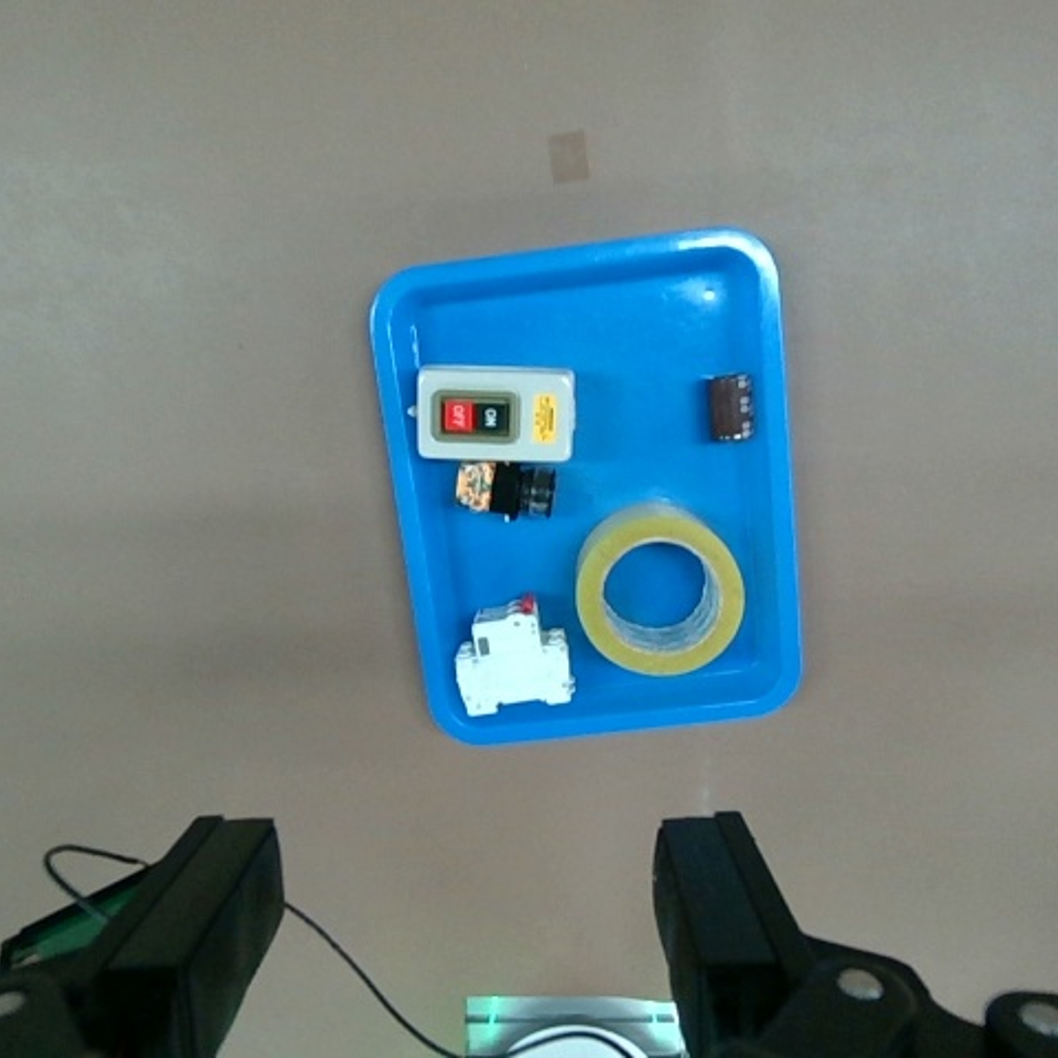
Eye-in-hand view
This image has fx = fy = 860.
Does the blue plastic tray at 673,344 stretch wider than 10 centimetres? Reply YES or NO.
YES
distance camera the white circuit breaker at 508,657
58.9 centimetres
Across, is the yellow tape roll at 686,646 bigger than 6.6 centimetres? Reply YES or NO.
YES
